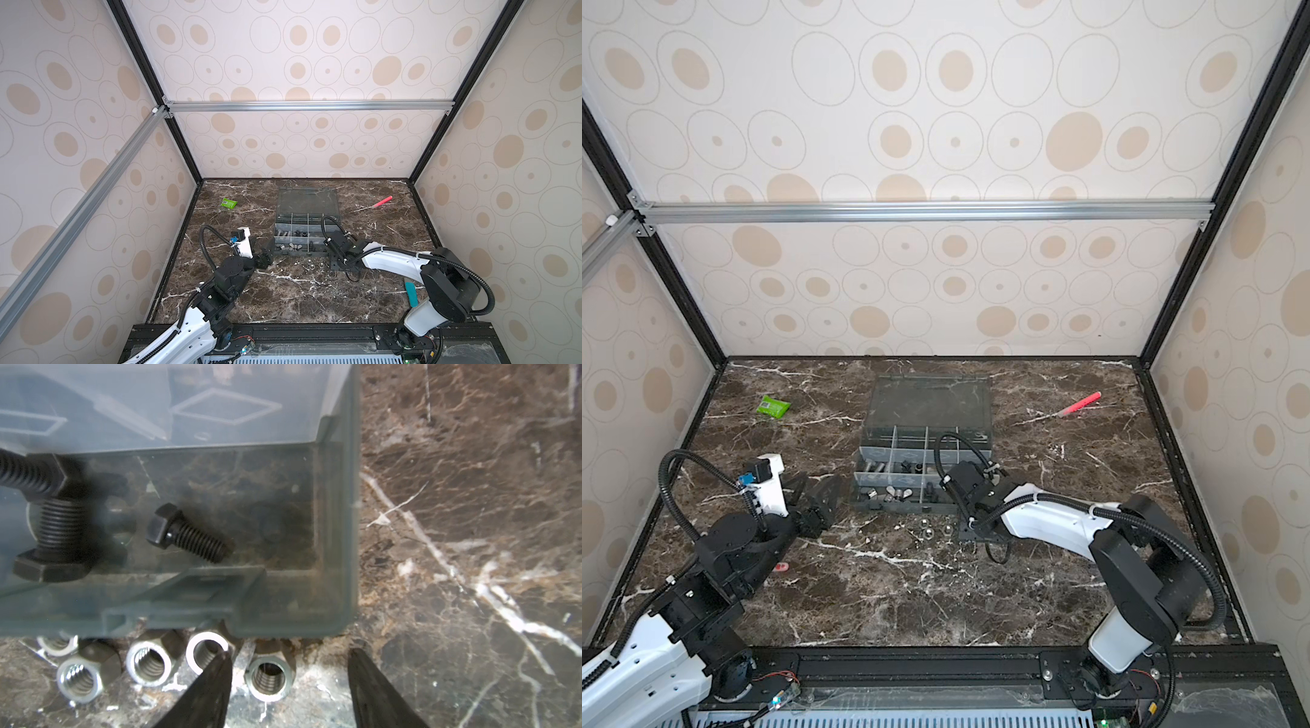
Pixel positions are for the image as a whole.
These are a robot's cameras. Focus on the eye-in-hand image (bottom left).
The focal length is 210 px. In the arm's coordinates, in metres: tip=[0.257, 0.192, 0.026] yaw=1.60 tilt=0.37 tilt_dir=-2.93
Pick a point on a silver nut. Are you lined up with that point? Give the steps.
Silver nut: pixel (267, 675)
Spot straight below the gripper: (290, 648)
Offset right in the image ≈ -0.013 m
Offset up in the image ≈ -0.019 m
Image right, in the arm's axes = (cos(yaw), sin(yaw)) = (cos(1.60), sin(1.60)) = (-0.029, 1.000)
Image up, in the arm's axes = (-sin(yaw), cos(yaw)) = (-1.000, -0.029)
Move = offset right × image right + offset up × image up = -0.013 × (-0.029, 1.000) + (-0.019) × (-1.000, -0.029) = (0.019, -0.012) m
Goal = tip + move = (0.257, 0.192) + (0.019, -0.012) = (0.276, 0.180) m
Distance to move = √(0.019² + (-0.012)²) = 0.022 m
Lined up (within 0.02 m)? 0.022 ≥ 0.02, so no
